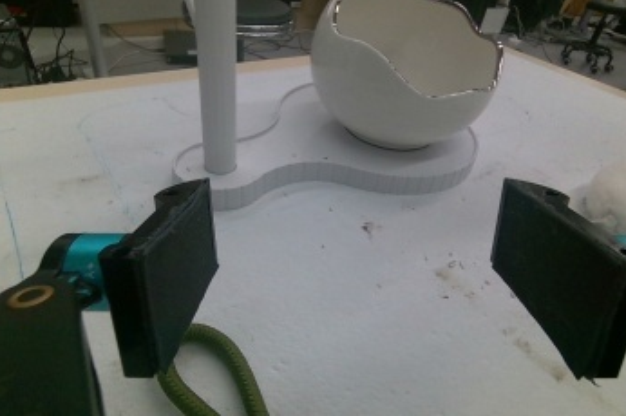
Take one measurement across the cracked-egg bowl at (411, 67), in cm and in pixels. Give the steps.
True size ≈ 12.2 cm
Opposite edges: (321, 20), (479, 111)
Apparent size = sqrt((479 - 321)^2 + (111 - 20)^2) = 182 px
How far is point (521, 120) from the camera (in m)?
0.44
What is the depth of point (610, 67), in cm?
320.1
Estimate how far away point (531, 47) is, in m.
3.31
